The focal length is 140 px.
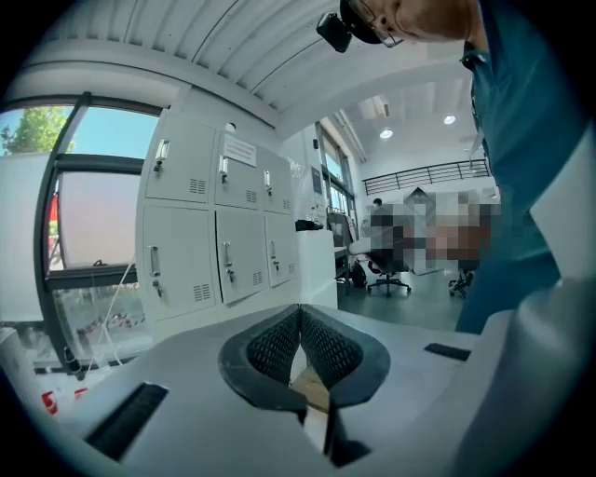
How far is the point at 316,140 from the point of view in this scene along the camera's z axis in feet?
8.767

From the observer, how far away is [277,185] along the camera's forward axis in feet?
3.216

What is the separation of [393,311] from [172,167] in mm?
2353

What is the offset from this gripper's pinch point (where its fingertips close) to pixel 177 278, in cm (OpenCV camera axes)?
(-48.1, 11.6, 33.7)

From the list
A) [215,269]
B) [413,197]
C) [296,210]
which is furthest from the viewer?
[296,210]

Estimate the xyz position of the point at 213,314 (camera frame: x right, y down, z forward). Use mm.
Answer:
(-380, 361, 540)

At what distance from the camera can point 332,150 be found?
182.58 inches

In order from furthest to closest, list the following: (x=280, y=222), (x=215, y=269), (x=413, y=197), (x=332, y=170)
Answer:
(x=332, y=170) → (x=280, y=222) → (x=215, y=269) → (x=413, y=197)

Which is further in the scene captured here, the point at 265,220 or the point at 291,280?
the point at 291,280

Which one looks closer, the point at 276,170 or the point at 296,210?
the point at 276,170

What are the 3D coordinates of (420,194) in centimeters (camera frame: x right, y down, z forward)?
(22.3, -7.5, 20.1)

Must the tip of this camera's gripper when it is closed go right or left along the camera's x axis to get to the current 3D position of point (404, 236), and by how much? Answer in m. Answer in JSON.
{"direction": "right", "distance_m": 0.180}

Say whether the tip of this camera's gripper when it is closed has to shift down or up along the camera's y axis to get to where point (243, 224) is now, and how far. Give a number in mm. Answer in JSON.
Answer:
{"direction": "up", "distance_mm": 110}

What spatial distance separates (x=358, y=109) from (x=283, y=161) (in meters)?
5.296

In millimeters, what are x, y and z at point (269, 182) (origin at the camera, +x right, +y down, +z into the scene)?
(-186, -364, 915)

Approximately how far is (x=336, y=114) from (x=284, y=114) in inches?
144.93

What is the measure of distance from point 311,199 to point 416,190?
51.18 inches

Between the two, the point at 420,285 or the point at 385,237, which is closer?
the point at 385,237

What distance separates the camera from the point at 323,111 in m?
1.424

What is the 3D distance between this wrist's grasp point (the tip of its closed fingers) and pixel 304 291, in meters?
1.044

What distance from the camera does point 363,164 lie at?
6.280 meters

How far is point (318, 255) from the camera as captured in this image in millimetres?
1214

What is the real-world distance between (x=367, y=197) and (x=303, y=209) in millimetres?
6480

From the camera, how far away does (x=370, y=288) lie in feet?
7.155

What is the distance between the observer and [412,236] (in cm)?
20.1

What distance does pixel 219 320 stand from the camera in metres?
0.554

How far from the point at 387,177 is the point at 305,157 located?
18.111 feet
